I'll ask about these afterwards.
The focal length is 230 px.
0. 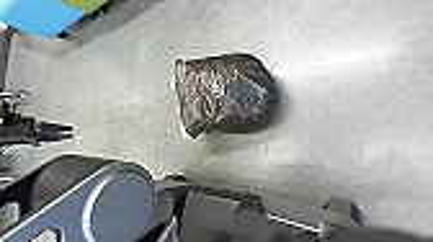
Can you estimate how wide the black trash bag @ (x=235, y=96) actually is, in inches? 11.7 in, roughly.
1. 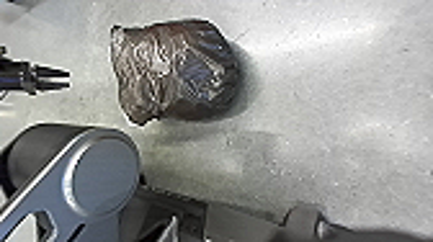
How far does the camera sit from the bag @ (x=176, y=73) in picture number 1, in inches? I'd estimate 20.7 in.
